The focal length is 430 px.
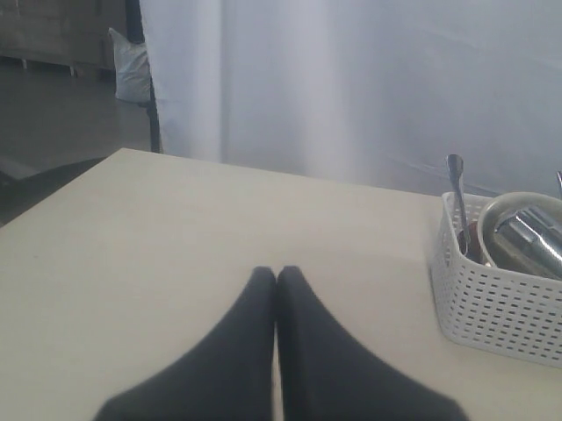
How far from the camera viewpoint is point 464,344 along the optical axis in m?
0.413

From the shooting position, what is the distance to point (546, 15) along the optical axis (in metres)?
0.838

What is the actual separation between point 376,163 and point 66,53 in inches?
119.50

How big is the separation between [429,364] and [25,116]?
2935 mm

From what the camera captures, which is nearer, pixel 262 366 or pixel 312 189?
pixel 262 366

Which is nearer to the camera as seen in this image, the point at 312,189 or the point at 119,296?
the point at 119,296

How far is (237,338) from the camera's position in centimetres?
7.8

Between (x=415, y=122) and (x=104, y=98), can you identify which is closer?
(x=415, y=122)

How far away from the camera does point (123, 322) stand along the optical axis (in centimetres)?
39.4

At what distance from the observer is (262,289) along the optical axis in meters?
0.100

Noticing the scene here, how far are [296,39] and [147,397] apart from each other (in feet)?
2.845

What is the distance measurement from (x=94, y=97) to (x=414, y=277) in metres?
3.151

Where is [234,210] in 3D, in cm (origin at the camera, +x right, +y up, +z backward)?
(-6.2, -2.7, -59.4)

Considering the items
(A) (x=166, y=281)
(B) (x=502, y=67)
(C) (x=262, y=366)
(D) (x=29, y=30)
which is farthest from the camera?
(D) (x=29, y=30)

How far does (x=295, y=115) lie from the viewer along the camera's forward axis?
3.040 feet

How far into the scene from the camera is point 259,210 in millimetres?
604

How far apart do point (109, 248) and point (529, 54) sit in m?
0.855

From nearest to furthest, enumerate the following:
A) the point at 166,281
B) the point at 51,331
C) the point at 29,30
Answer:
the point at 51,331 < the point at 166,281 < the point at 29,30

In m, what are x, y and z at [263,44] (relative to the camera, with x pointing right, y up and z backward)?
(-0.031, 0.294, -0.867)

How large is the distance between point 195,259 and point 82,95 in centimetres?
312.3

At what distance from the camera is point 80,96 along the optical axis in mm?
3171

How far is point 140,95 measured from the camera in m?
2.979

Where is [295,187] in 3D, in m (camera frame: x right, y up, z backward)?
(0.026, 0.006, -0.683)
